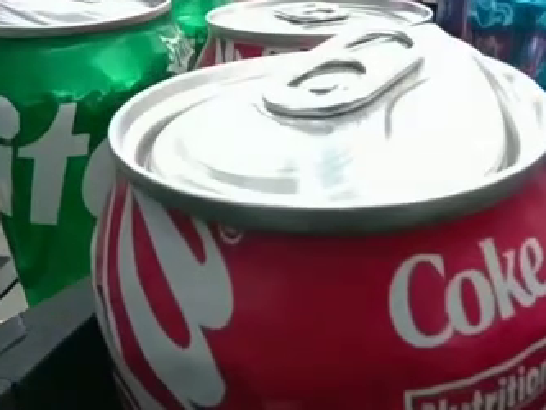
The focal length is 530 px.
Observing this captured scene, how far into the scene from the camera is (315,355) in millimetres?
52

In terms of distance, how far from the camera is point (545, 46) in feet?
0.318

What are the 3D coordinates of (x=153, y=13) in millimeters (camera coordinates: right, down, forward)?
(-31, -49, 135)

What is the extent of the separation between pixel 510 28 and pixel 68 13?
103 mm

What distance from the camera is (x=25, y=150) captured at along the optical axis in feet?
0.425

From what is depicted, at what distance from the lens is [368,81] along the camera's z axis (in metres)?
0.063

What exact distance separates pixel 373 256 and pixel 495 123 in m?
0.022

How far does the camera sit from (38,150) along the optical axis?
0.424 feet

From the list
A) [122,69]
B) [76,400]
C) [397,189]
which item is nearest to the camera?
[397,189]

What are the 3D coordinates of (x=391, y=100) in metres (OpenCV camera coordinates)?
(0.014, -0.012, 0.061)

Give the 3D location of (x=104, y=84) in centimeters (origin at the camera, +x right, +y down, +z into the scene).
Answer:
(-4.0, -2.9, 12.7)

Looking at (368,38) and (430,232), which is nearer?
(430,232)

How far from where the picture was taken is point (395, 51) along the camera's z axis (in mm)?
71

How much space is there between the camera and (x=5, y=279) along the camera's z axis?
7.54 inches

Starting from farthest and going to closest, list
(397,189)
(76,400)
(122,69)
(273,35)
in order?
(122,69) > (273,35) > (76,400) > (397,189)

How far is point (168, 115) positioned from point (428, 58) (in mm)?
35

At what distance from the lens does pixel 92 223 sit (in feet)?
0.464

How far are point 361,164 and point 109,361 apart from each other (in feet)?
0.164

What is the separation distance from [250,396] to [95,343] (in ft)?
0.105

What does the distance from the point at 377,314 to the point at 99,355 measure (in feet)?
0.150

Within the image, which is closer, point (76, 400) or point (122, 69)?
point (76, 400)

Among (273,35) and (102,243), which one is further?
(273,35)

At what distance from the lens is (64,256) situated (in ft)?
0.486
